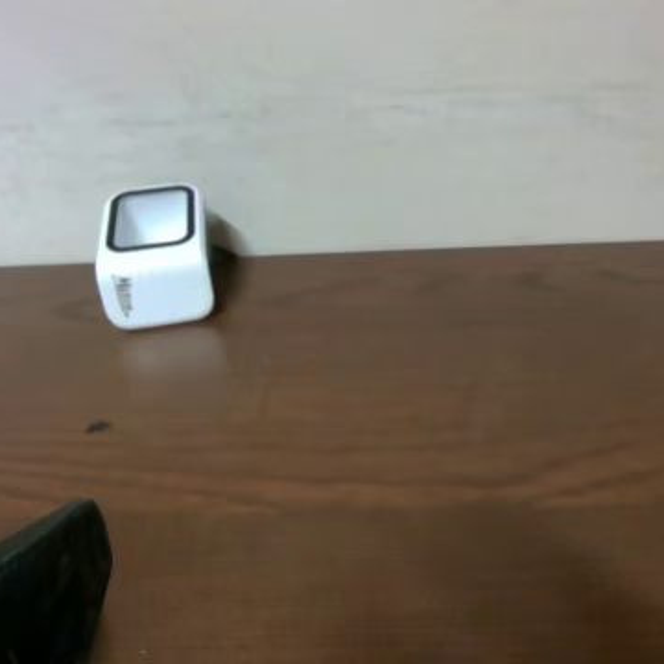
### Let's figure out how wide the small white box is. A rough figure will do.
Around 9 centimetres

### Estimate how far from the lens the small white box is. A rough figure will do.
Around 47 centimetres

